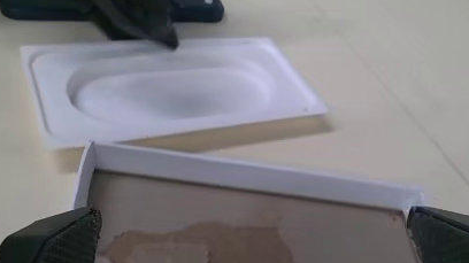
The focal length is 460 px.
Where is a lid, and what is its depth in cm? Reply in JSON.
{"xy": [98, 91], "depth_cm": 27.0}
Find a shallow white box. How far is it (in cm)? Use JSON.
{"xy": [102, 157], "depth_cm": 22.7}
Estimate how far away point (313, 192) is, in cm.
24.1
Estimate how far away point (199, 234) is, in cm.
21.3
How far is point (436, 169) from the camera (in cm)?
27.6
